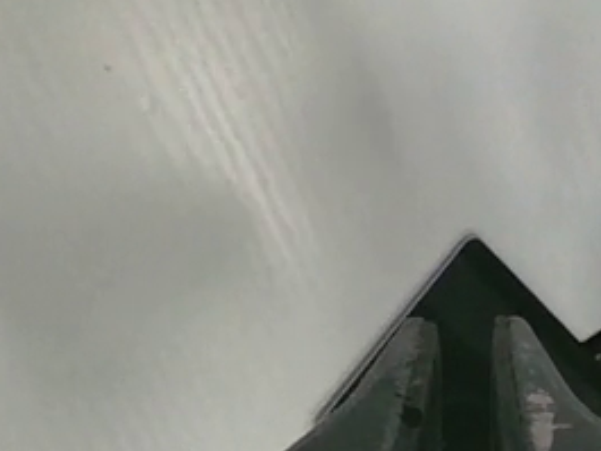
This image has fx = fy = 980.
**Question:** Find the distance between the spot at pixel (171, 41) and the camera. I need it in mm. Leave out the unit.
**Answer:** 180

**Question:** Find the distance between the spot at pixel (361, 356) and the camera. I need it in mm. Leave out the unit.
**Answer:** 206

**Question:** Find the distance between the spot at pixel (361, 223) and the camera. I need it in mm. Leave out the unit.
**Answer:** 200

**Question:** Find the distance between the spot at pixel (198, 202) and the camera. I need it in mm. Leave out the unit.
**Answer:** 188

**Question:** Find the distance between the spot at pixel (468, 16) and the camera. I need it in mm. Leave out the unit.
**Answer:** 200

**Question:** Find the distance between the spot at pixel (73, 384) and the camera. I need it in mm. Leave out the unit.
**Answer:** 186

